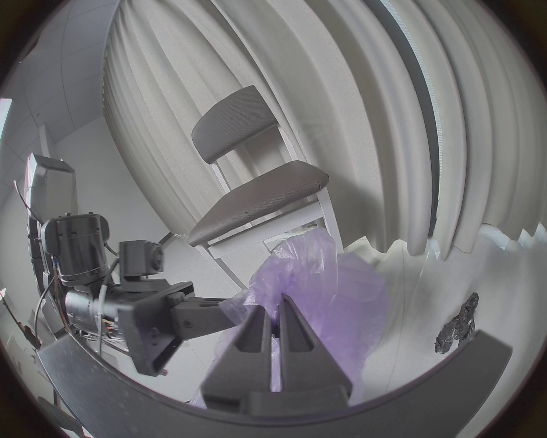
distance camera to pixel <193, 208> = 1203 millimeters
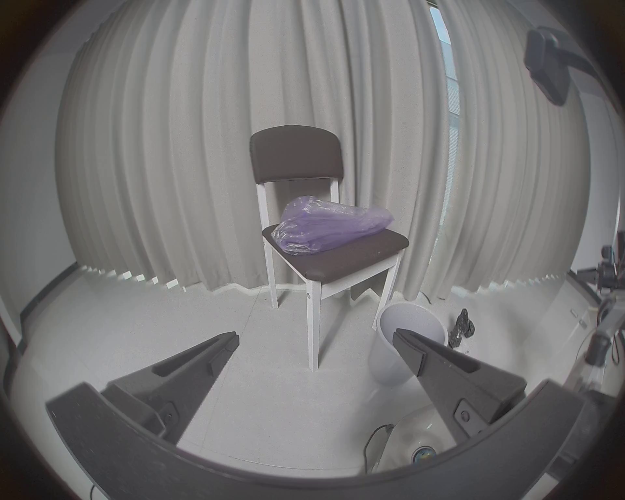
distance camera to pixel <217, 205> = 740 millimeters
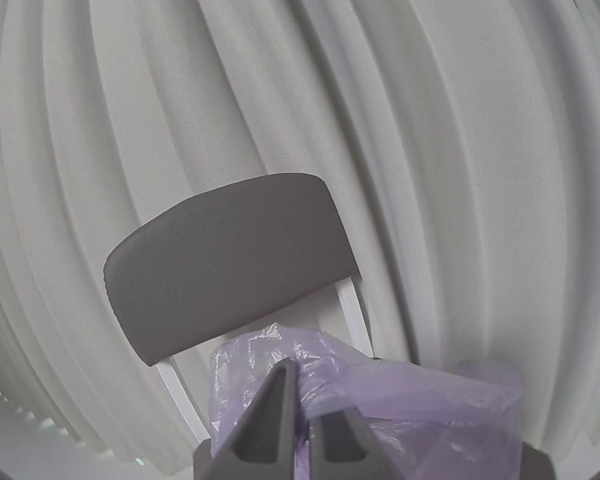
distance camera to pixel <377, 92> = 254 millimeters
